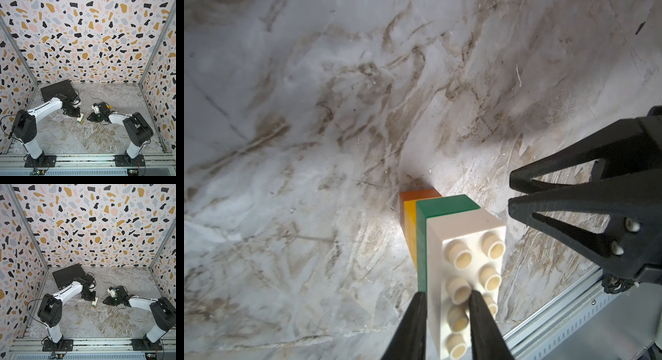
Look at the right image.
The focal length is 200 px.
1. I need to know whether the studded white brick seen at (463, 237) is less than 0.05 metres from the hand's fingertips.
yes
